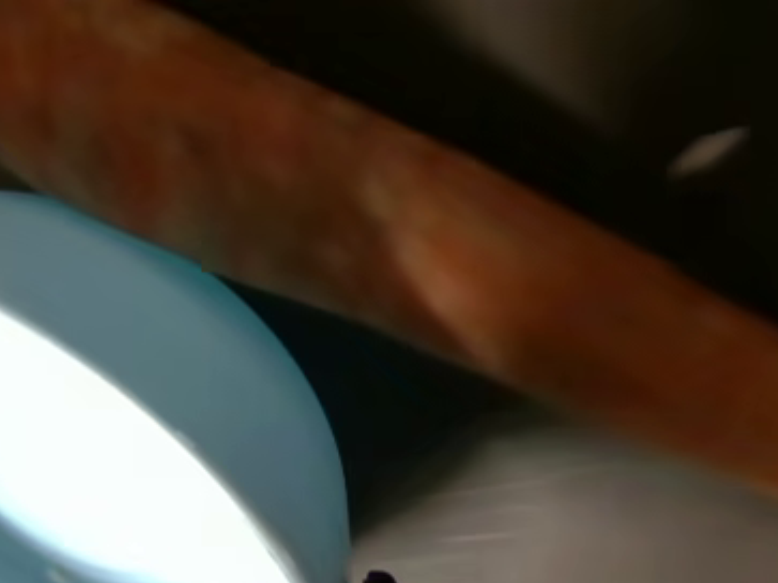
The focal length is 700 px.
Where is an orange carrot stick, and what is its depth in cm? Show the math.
Position in the image: (232, 161)
Edges: (419, 346), (501, 176)
Size in pixels = √((501 − 419)² + (346 − 176)²) = 189 px
Real size ≈ 2.5 cm
Distance from the camera = focal length × real size / size in pixels = 700 × 2.5 / 189 = 9.3 cm
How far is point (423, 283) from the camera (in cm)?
9.2
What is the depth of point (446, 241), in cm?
8.9
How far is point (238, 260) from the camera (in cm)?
10.1
